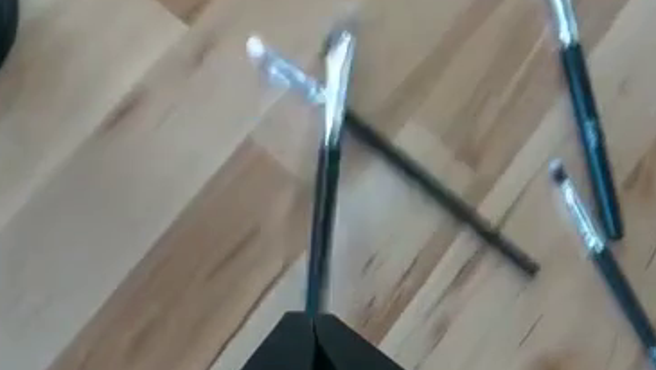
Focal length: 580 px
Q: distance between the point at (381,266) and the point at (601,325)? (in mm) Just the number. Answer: 94
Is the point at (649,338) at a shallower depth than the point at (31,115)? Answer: nope
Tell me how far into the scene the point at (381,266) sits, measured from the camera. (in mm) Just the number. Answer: 222
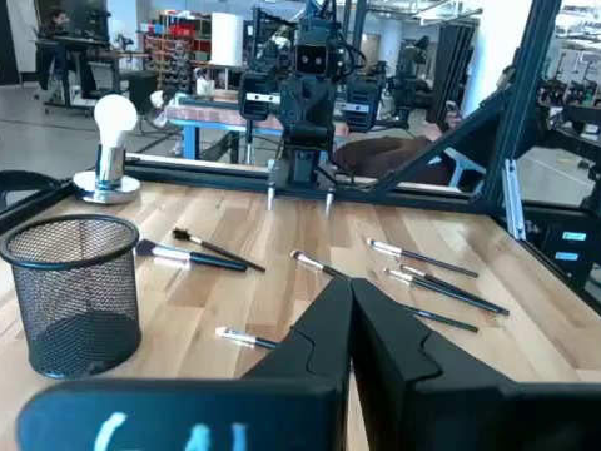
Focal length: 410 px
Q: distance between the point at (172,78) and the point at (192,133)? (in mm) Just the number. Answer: 3637
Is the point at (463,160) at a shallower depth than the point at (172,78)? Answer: yep
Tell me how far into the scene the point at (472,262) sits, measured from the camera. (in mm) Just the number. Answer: 557
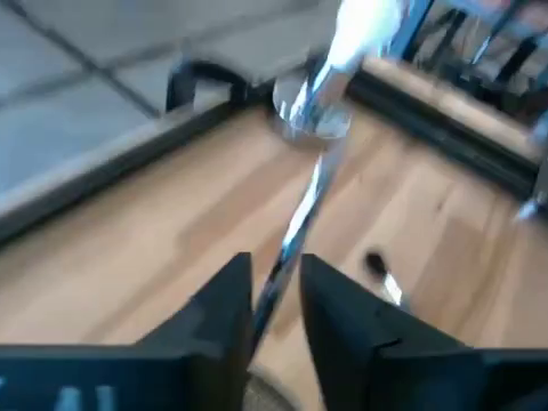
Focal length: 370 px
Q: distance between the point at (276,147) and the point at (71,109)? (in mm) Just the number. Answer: 1547
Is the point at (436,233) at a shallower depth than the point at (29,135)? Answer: yep
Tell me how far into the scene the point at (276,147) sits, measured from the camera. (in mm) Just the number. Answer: 383
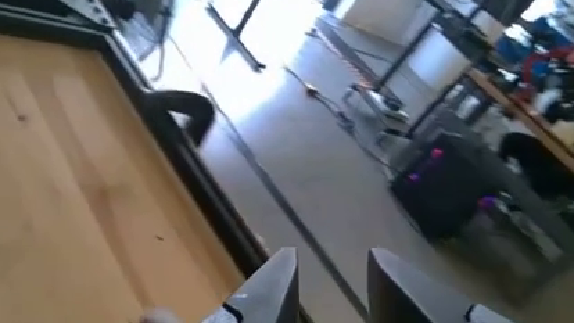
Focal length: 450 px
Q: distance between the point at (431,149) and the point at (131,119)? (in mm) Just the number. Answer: 2631
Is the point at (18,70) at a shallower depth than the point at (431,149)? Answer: yep
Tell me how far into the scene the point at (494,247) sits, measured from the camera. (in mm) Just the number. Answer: 3039
